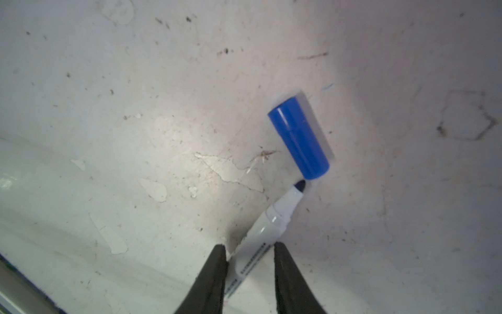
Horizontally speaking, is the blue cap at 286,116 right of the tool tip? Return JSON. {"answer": true}
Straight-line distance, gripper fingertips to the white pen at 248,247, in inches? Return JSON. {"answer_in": 0.6}
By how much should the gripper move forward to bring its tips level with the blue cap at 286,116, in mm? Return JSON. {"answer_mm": 10}
